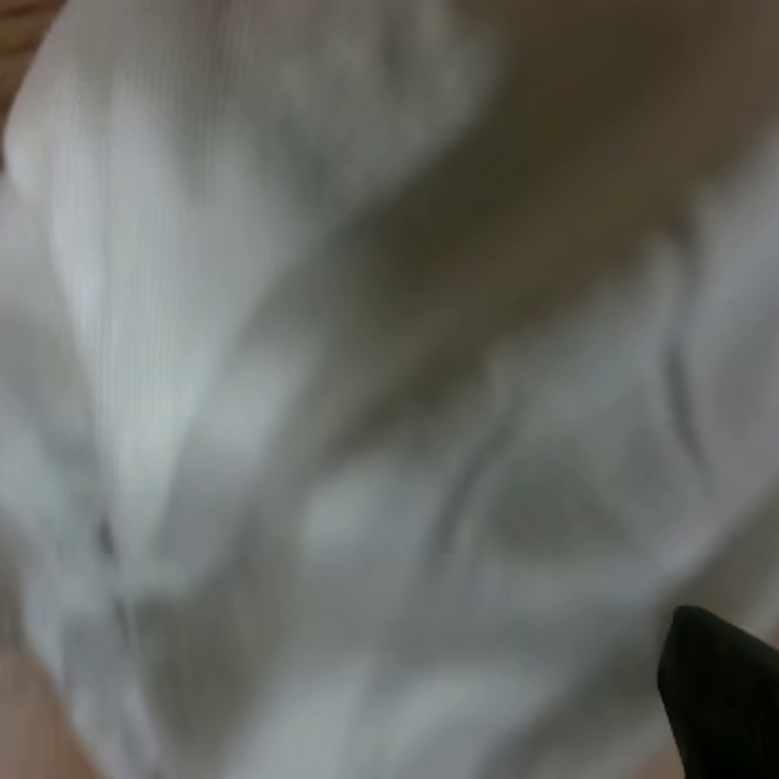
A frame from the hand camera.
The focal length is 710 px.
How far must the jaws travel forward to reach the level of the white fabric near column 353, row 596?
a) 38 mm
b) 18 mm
a)
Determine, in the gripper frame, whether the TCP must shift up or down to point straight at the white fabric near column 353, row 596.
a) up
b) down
b)
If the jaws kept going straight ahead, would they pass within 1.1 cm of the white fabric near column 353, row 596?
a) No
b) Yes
a)
